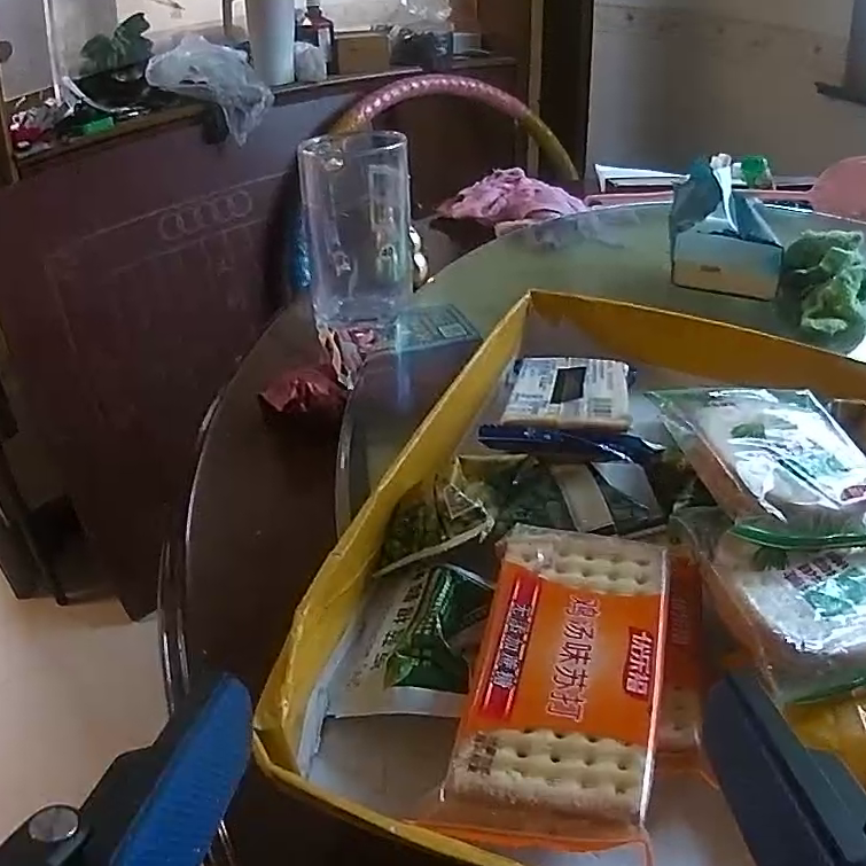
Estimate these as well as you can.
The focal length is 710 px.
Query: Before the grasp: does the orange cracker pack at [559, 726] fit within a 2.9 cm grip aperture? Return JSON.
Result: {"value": false}
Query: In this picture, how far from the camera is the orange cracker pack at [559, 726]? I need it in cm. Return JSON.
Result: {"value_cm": 18.8}
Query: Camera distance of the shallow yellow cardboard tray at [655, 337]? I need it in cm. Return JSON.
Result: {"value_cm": 39.6}
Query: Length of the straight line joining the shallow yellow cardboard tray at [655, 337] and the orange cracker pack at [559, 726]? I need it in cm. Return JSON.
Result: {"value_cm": 27.1}
